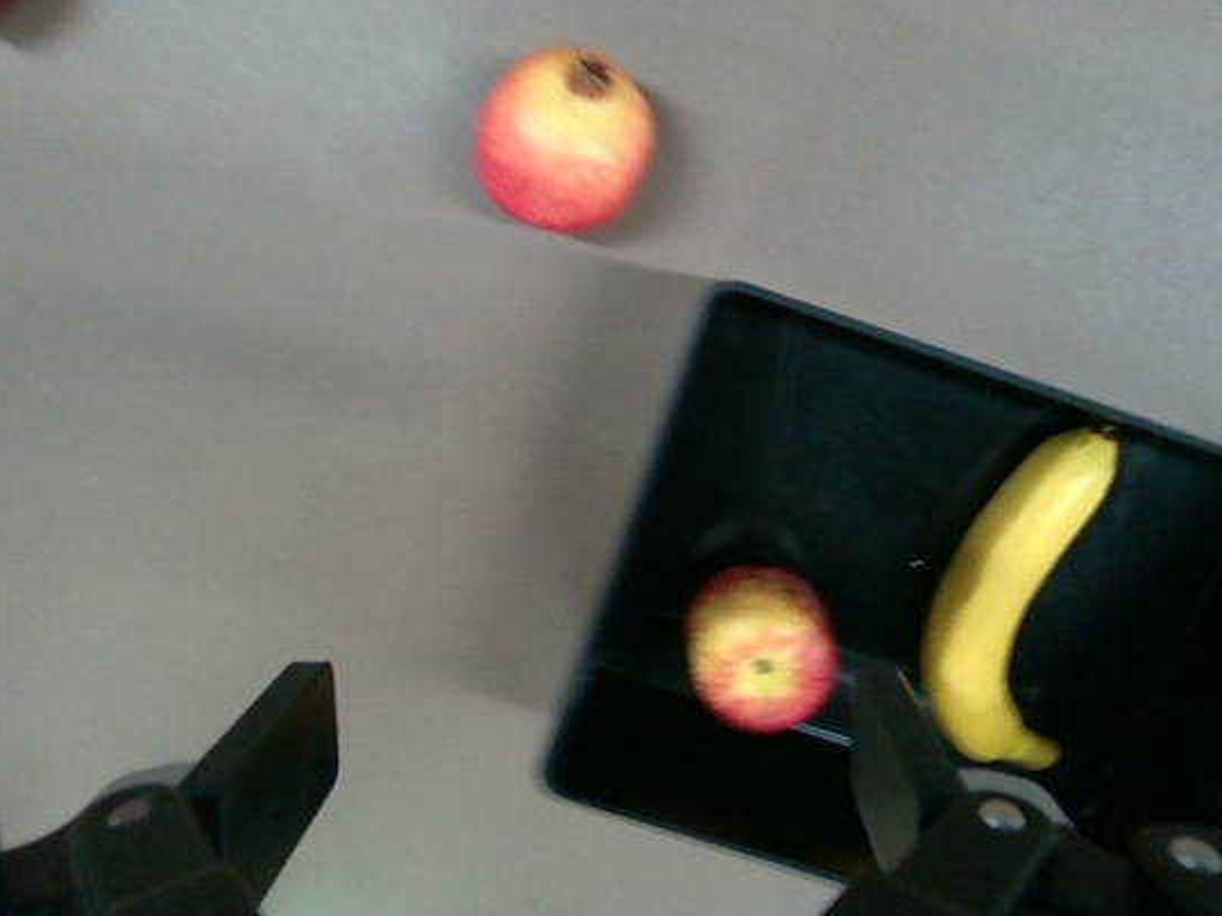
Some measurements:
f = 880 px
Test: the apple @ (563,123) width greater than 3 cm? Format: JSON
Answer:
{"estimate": true}
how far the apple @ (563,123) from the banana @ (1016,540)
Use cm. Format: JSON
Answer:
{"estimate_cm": 28.5}
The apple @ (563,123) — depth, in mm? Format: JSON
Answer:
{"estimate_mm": 352}
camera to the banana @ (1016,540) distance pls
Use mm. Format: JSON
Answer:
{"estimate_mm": 420}
